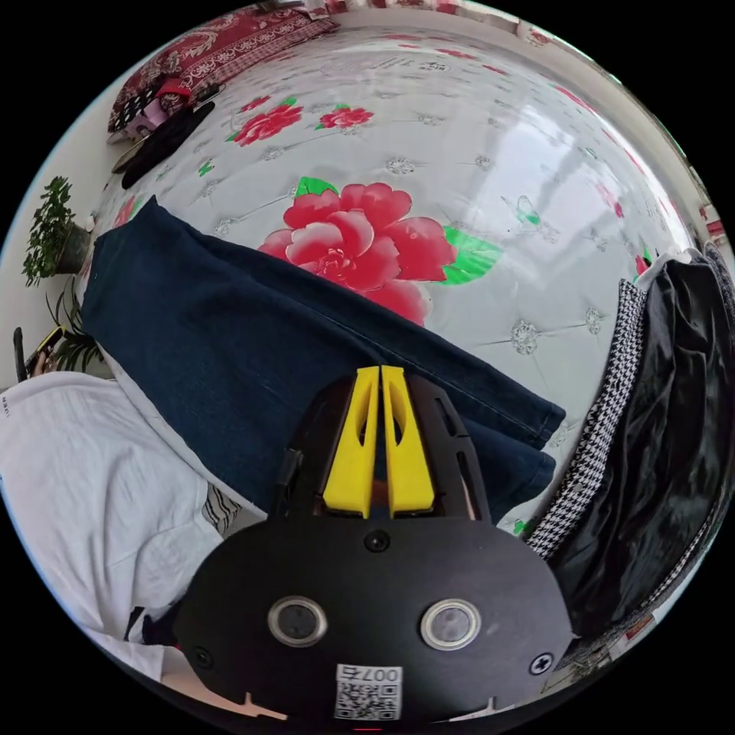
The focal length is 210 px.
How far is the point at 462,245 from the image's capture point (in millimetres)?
219

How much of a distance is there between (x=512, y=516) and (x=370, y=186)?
51.5 cm

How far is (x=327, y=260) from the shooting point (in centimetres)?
23.7

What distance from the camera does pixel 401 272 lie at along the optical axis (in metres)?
0.23

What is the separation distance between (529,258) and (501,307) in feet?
0.30

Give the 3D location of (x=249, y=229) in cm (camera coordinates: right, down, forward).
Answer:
(-17.9, -21.6, 24.4)

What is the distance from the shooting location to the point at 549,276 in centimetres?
20.9

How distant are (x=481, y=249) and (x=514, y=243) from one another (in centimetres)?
5.6

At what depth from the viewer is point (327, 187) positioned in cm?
22.9

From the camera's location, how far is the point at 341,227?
232mm

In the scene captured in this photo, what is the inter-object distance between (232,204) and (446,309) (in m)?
0.38

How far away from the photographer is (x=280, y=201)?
9.33 inches

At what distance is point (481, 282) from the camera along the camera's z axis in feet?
0.72

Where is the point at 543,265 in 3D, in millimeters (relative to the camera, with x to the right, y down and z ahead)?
(235, -148, 209)

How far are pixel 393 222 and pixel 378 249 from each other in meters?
0.04

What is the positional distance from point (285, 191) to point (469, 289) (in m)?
0.30

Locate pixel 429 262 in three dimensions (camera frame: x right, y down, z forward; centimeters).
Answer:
(7.0, -13.2, 22.5)

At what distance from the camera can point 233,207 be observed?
24.4cm
